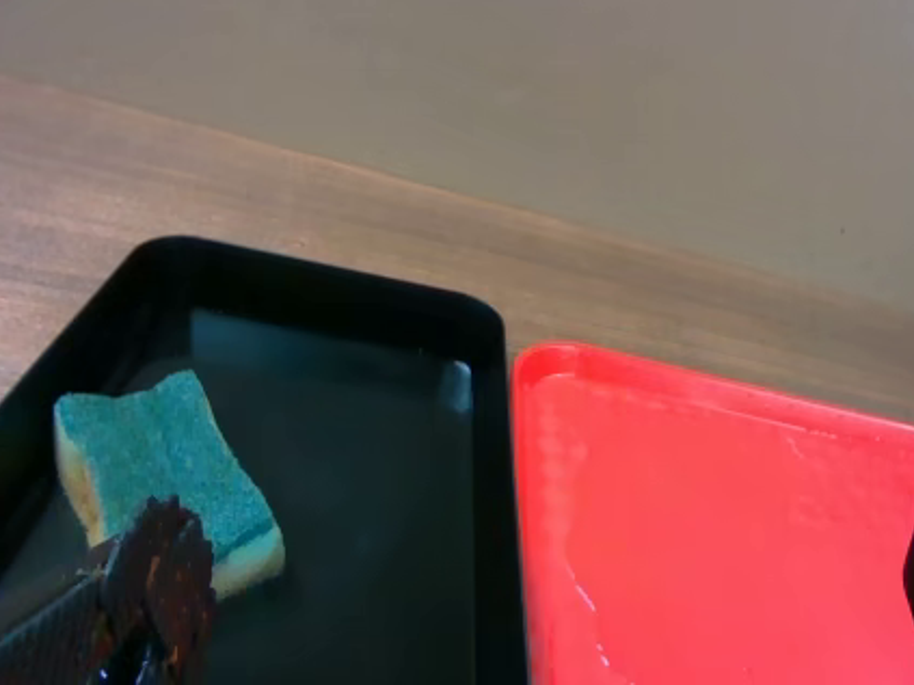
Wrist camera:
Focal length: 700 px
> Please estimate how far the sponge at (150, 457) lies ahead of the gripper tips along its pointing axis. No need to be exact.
About 5 inches
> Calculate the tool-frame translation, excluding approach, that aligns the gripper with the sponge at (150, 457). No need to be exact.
6 inches to the left; 4 inches down
